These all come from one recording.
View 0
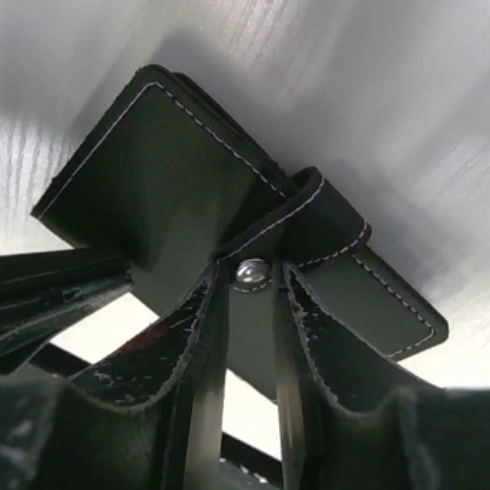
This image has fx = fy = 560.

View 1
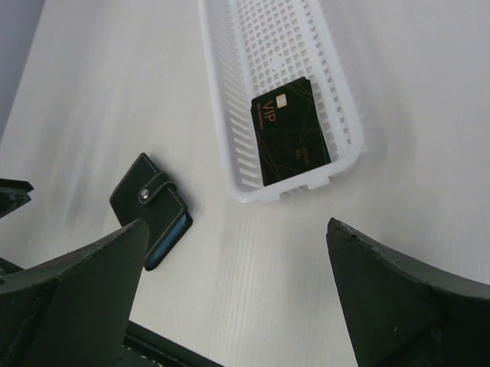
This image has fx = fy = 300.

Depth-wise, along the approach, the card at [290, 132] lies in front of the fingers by 110 millimetres.
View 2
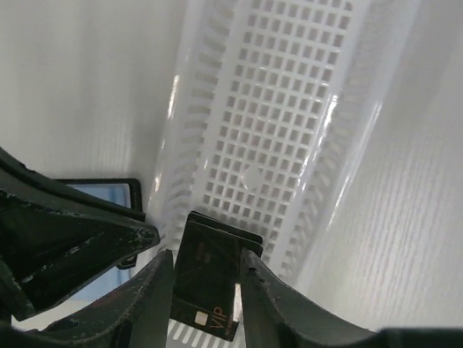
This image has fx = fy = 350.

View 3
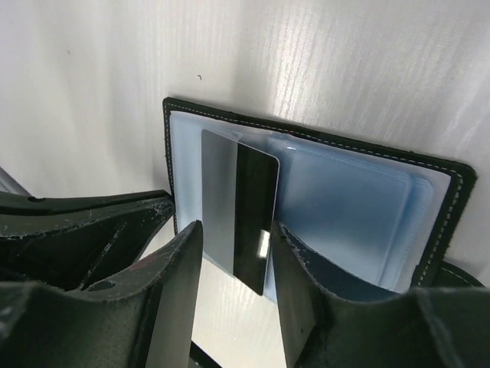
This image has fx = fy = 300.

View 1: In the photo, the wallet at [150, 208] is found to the left of the gripper.
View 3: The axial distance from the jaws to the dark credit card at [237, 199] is 20 millimetres.
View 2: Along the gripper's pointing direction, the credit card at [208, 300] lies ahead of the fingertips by 34 millimetres.
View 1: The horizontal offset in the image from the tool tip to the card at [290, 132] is 41 millimetres to the right.
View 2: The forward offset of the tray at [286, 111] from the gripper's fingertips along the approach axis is 117 millimetres.
